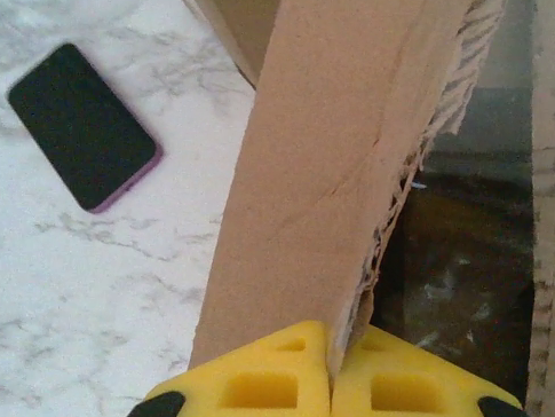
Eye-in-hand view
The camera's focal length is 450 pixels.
Operator: What's the actual width across the dark phone (centimetres)?
Robot: 6.9 cm
Operator: Looking at this photo, what's the depth of the dark phone (centimetres)?
Robot: 33.4 cm
